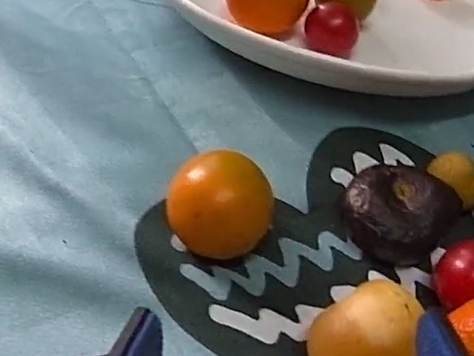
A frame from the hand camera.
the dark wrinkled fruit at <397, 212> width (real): 41 millimetres.
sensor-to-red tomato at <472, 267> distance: 169 millimetres.
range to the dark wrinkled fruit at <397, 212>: 183 millimetres.
